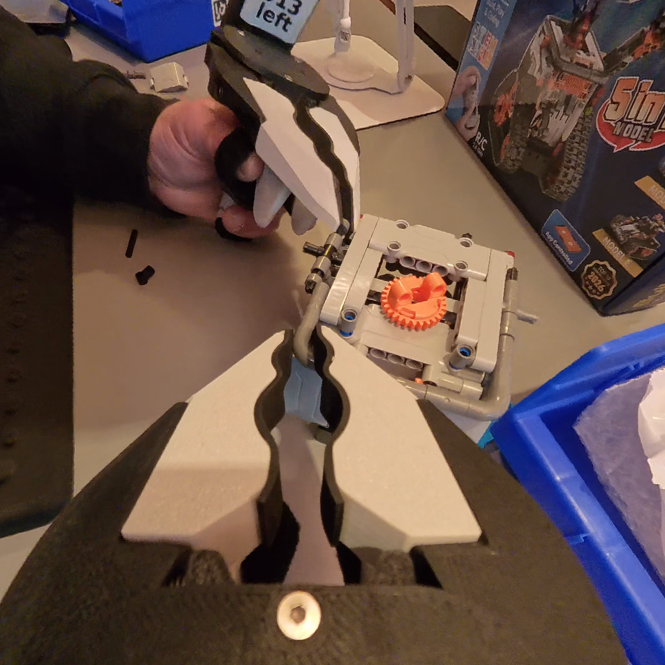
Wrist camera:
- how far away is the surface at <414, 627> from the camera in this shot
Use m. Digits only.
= 0.05
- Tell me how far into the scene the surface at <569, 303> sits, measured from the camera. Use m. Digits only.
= 0.32
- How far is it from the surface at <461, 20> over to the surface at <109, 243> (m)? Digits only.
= 0.69
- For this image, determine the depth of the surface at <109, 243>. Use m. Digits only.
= 0.31
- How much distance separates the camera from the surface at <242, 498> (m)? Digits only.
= 0.07
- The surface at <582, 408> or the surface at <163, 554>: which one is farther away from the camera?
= surface at <582, 408>
